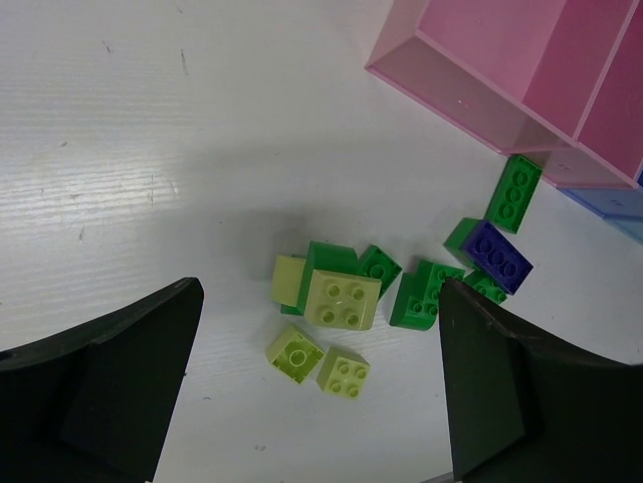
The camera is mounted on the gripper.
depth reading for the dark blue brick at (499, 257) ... 33.0 centimeters
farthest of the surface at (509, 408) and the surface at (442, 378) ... the surface at (442, 378)
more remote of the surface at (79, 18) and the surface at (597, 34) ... the surface at (597, 34)
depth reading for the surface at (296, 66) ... 28.5 centimeters
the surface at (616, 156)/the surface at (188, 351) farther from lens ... the surface at (616, 156)
